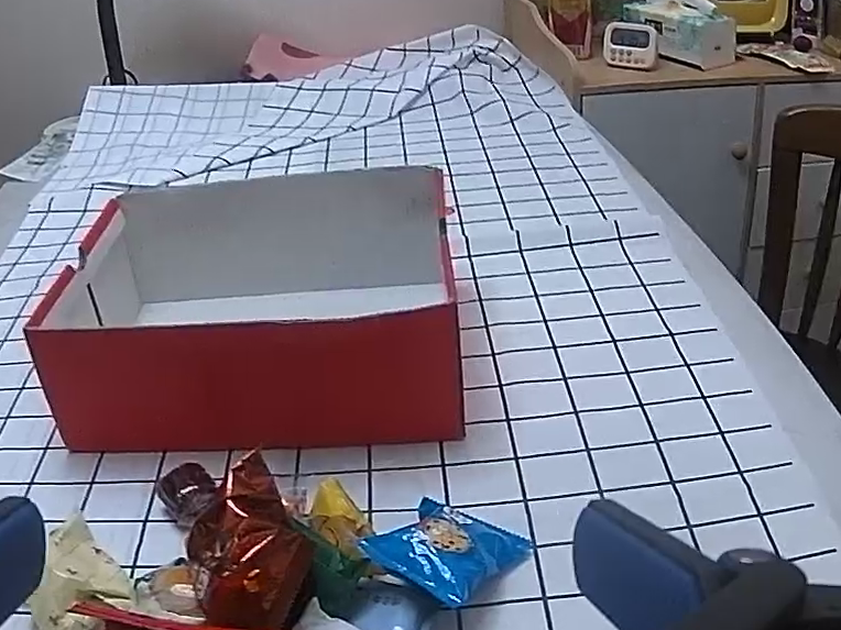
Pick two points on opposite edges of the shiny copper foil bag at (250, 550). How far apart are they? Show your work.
Physical size ~ 5.4 cm
Endpoints: (198, 580), (293, 526)
Size in pixels = sqrt((293 - 198)**2 + (580 - 526)**2) = 109 px
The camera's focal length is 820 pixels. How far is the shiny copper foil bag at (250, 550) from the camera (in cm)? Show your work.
Depth = focal length * physical size / size in pixels = 820 * 5.4 / 109 = 40.6 cm
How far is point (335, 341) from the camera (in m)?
0.490
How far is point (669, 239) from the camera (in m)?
0.714
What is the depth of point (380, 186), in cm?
66.4
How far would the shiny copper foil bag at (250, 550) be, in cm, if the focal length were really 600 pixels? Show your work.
Depth = focal length * physical size / size in pixels = 600 * 5.4 / 109 = 29.7 cm
